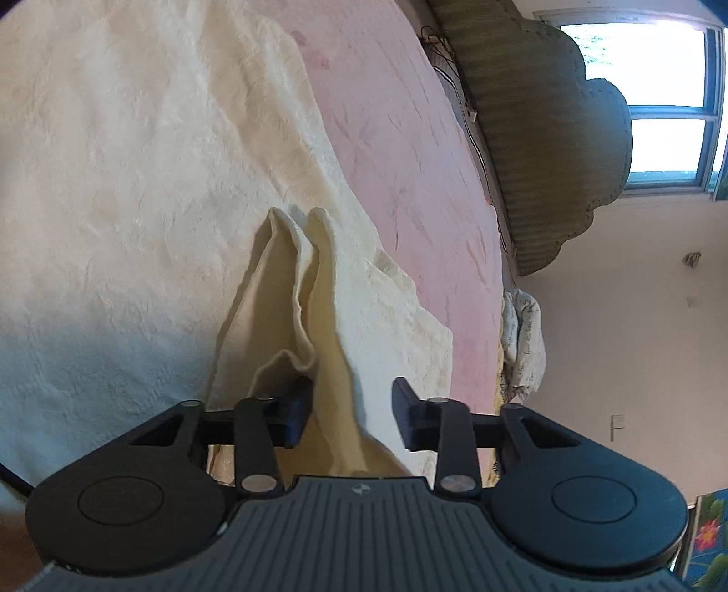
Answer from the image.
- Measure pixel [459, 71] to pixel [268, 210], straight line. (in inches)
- About 57.1 in
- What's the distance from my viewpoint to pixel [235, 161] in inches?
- About 5.4 in
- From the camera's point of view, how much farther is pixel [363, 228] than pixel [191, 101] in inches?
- About 4.8 in
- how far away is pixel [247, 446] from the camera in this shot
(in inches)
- About 2.8 in
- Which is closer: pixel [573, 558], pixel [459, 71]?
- Pixel [573, 558]
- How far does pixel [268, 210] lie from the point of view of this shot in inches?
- About 6.1 in
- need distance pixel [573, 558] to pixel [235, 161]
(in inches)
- About 6.8 in
